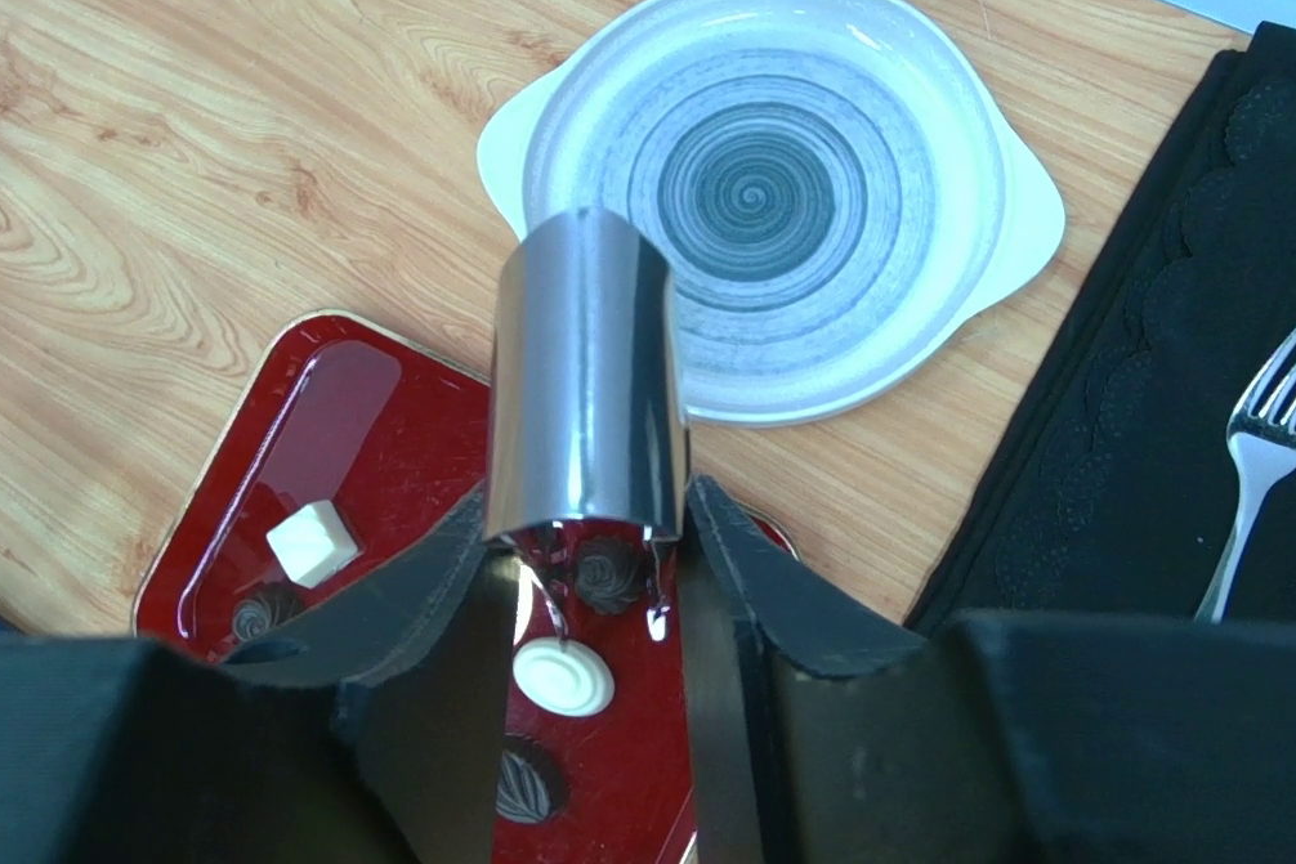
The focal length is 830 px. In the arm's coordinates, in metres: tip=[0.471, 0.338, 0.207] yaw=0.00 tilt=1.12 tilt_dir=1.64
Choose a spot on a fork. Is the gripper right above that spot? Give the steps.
Fork: at (1278, 417)
Going straight down, the gripper lands at: (591, 492)
Gap right in the image ≈ 0.215 m
Gap up in the image ≈ 0.042 m
Image right, in the arm's axes = (cos(yaw), sin(yaw)) = (cos(0.00), sin(0.00)) = (1.000, 0.000)
Image up, in the arm's axes = (-sin(yaw), cos(yaw)) = (0.000, 1.000)
Move = gap right · image right + gap up · image up = 0.215 · (1.000, 0.000) + 0.042 · (0.000, 1.000) = (0.215, 0.042) m
New position = tip + move = (0.471, 0.338) + (0.215, 0.042) = (0.686, 0.380) m
Distance to move = √(0.215² + 0.042²) = 0.219 m
Lined up (within 0.02 m)? 0.219 ≥ 0.02, so no
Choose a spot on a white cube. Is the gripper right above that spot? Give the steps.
White cube: at (311, 540)
Going straight down, the gripper lands at: (591, 492)
Gap right in the image ≈ -0.142 m
Gap up in the image ≈ 0.004 m
Image right, in the arm's axes = (cos(yaw), sin(yaw)) = (cos(0.00), sin(0.00)) = (1.000, 0.000)
Image up, in the arm's axes = (-sin(yaw), cos(yaw)) = (0.000, 1.000)
Move = gap right · image right + gap up · image up = -0.142 · (1.000, 0.000) + 0.004 · (0.000, 1.000) = (-0.142, 0.004) m
New position = tip + move = (0.471, 0.338) + (-0.142, 0.004) = (0.329, 0.342) m
Distance to move = √((-0.142)² + 0.004²) = 0.142 m
Lined up (within 0.02 m)? 0.142 ≥ 0.02, so no
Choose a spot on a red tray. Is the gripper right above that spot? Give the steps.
Red tray: at (356, 430)
Going straight down, the gripper lands at: (591, 492)
Gap right in the image ≈ -0.131 m
Gap up in the image ≈ 0.051 m
Image right, in the arm's axes = (cos(yaw), sin(yaw)) = (cos(0.00), sin(0.00)) = (1.000, 0.000)
Image up, in the arm's axes = (-sin(yaw), cos(yaw)) = (0.000, 1.000)
Move = gap right · image right + gap up · image up = -0.131 · (1.000, 0.000) + 0.051 · (0.000, 1.000) = (-0.131, 0.051) m
New position = tip + move = (0.471, 0.338) + (-0.131, 0.051) = (0.340, 0.389) m
Distance to move = √((-0.131)² + 0.051²) = 0.141 m
Lined up (within 0.02 m)? 0.141 ≥ 0.02, so no
